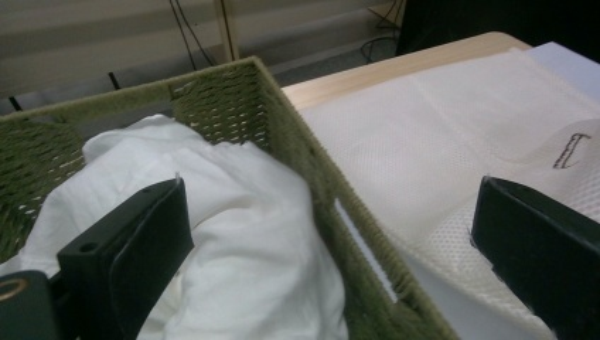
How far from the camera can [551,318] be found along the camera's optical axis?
0.069 metres

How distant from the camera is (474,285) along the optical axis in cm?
20.9

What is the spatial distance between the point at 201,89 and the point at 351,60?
1597 millimetres

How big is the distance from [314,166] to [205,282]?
4.12 inches

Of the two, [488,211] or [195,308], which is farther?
[195,308]

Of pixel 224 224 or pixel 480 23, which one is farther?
pixel 480 23

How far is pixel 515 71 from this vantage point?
0.451 metres

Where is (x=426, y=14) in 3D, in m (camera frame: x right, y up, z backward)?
(0.525, 0.645, -1.267)

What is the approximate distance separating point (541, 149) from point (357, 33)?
5.525 feet

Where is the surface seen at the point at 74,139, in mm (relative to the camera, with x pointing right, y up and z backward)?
(-197, 27, -266)

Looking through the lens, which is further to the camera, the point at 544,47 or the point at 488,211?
the point at 544,47

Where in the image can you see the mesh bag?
(437, 155)

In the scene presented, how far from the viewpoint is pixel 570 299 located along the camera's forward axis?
0.211ft

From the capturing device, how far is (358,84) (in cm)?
48.6

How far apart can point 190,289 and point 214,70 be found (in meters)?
0.181

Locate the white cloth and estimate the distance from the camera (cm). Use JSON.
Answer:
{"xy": [234, 240], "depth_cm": 19.6}

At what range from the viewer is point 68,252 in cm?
5.6

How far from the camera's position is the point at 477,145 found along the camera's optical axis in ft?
1.189

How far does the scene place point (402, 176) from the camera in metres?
0.333
